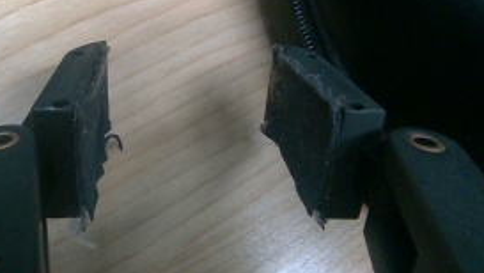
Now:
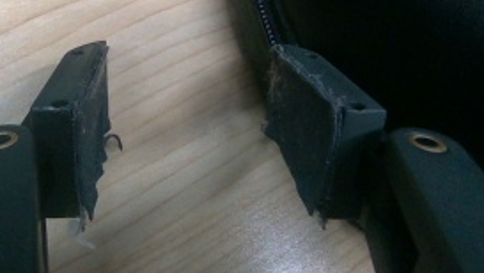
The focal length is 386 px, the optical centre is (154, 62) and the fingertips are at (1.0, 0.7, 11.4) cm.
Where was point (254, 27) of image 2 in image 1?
[293, 34]
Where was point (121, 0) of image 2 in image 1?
[161, 6]
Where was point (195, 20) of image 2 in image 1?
[234, 27]
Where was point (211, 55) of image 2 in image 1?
[249, 62]
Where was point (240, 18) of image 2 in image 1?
[277, 25]
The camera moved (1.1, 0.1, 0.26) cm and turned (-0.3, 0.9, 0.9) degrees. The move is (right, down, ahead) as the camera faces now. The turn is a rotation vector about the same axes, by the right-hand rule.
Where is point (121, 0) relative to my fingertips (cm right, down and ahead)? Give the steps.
Same point in image 1: (161, 6)
Lens distortion: small
Without the rotation = (161, 6) rotated by (0.3, -0.9, -0.9) degrees = (154, 4)
Parallax in x = 154 - 121 = 33 px
Pixels from centre = 154 - 154 = 0 px
Depth = (focal length * move right - pixels from centre * move ahead) / parallax = (386 * 1.1 - 0 * 0.26) / 33 = (424.6 - 0) / 33 = 424.6 / 33 = 12.9 cm
Right of the camera = (x - centre x) * depth / focal length = (121 - 154) * 12.9 / 386 = -1.1 cm
Down from the camera = (y - centre y) * depth / focal length = (0 - 62) * 12.9 / 386 = -2.1 cm
Offset = (right, down, depth) - fingertips = (-1.1, -2.1, 12.9) - (1.0, 0.7, 11.4) = (-2.1, -2.8, 1.5) cm
Between the fingers? no
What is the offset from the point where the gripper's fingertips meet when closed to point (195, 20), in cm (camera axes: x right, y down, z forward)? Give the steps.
Same point in image 1: (234, 27)
Lens distortion: small
Without the rotation = (234, 27) rotated by (0.3, -0.9, -0.9) degrees = (227, 24)
Parallax in x = 227 - 195 = 32 px
Pixels from centre = 227 - 154 = 73 px
Depth = (focal length * move right - pixels from centre * move ahead) / parallax = (386 * 1.1 - 73 * 0.26) / 32 = (424.6 - 18.98) / 32 = 405.62 / 32 = 12.7 cm
Right of the camera = (x - centre x) * depth / focal length = (195 - 154) * 12.7 / 386 = 1.3 cm
Down from the camera = (y - centre y) * depth / focal length = (20 - 62) * 12.7 / 386 = -1.4 cm
Offset = (right, down, depth) - fingertips = (1.3, -1.4, 12.7) - (1.0, 0.7, 11.4) = (0.3, -2.1, 1.3) cm
Between the fingers? no
